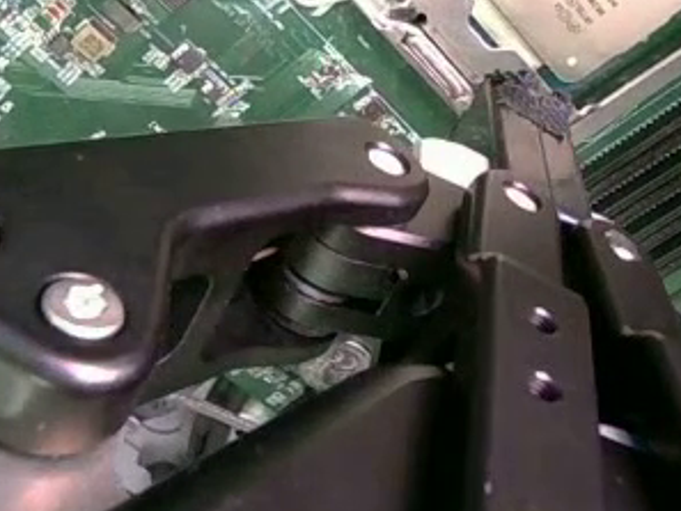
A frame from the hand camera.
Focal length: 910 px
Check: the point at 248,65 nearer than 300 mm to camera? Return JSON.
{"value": true}
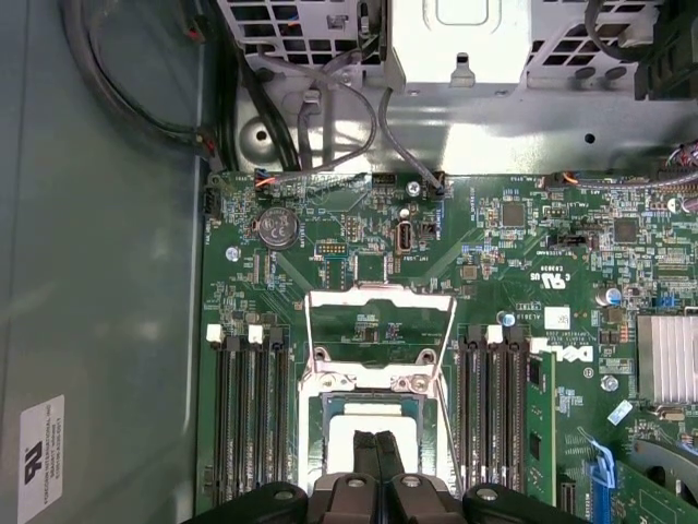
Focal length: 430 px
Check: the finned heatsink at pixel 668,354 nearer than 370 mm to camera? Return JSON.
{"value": true}
